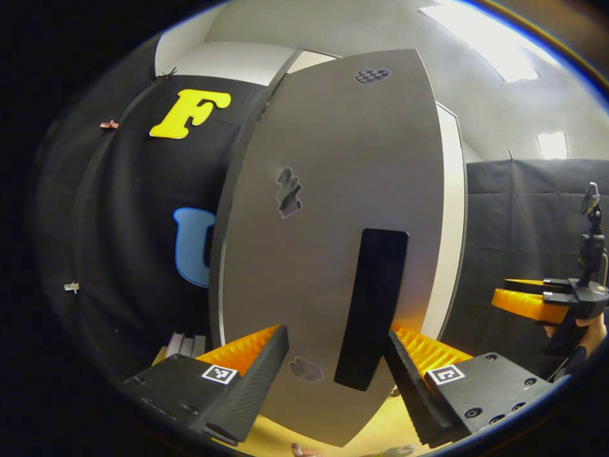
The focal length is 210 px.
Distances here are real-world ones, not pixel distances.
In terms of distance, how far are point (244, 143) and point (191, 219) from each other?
0.489 metres

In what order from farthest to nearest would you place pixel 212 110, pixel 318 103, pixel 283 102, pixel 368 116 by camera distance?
pixel 212 110, pixel 283 102, pixel 318 103, pixel 368 116

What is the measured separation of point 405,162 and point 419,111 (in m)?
0.063

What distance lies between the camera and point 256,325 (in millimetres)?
218

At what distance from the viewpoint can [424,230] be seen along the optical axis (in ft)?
0.394

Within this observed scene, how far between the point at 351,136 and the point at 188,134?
2.421 feet

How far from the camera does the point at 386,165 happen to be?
143 millimetres

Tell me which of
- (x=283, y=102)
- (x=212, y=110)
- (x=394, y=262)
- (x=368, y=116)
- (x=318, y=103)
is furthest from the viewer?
(x=212, y=110)

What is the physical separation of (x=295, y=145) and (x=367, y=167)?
10.2 cm

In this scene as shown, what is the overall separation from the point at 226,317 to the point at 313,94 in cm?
37.2

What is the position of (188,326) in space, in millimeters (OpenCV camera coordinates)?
(-479, 427, 621)

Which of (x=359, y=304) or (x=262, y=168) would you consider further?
(x=262, y=168)

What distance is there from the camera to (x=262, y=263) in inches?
8.65

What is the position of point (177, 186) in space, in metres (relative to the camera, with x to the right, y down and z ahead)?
(-0.463, -0.169, 0.612)

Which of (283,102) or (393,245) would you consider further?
(283,102)

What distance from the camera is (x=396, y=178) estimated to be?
0.449ft

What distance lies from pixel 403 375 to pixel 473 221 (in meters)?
1.391

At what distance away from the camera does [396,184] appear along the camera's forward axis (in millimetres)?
136

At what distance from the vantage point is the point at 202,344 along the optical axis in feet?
1.348

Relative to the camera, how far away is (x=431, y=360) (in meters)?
0.071

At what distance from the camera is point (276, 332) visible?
128 mm

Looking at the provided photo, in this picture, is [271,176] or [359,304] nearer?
[359,304]

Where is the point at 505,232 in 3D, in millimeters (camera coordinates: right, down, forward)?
(1197, 21, 772)
